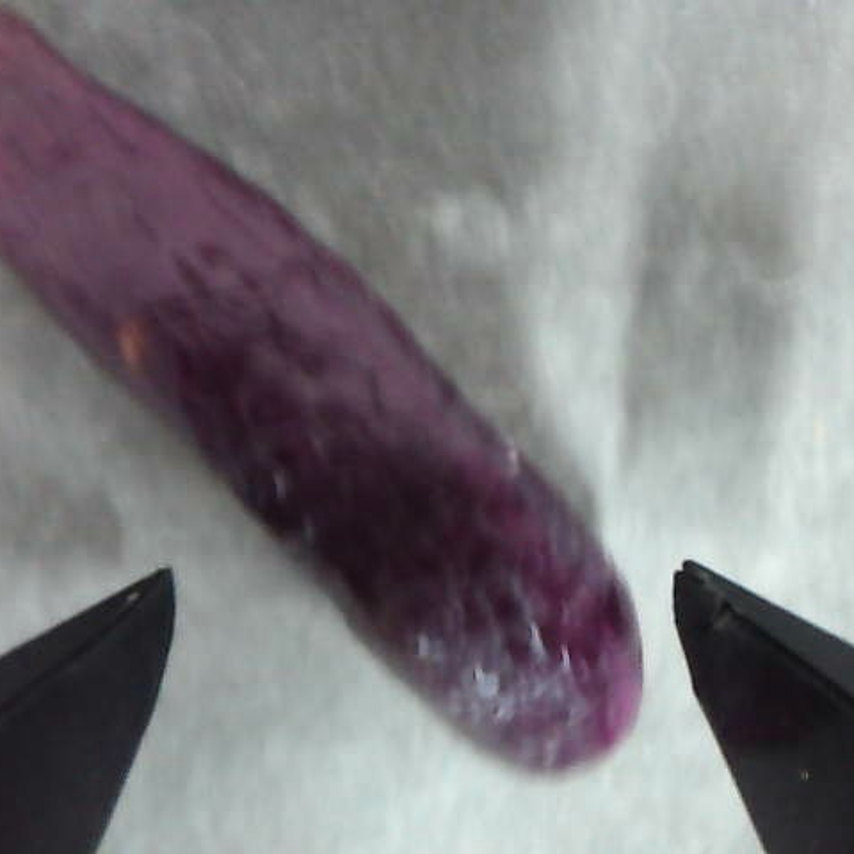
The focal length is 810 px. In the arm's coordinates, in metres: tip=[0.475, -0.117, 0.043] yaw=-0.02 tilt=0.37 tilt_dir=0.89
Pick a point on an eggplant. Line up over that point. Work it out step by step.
Eggplant: pixel (178, 274)
Spot straight below the gripper: (427, 591)
Error right in the image ≈ -0.037 m
Error up in the image ≈ 0.050 m
Image right, in the arm's axes = (cos(yaw), sin(yaw)) = (cos(-0.02), sin(-0.02)) = (1.000, -0.020)
Image up, in the arm's axes = (-sin(yaw), cos(yaw)) = (0.020, 1.000)
Move = error right · image right + error up · image up = -0.037 · (1.000, -0.020) + 0.050 · (0.020, 1.000) = (-0.036, 0.051) m
New position = tip + move = (0.475, -0.117) + (-0.036, 0.051) = (0.439, -0.066) m
Length of the move = √((-0.036)² + 0.051²) = 0.062 m
Lined up to begin with (within 0.02 m)? 0.062 ≥ 0.02, so no
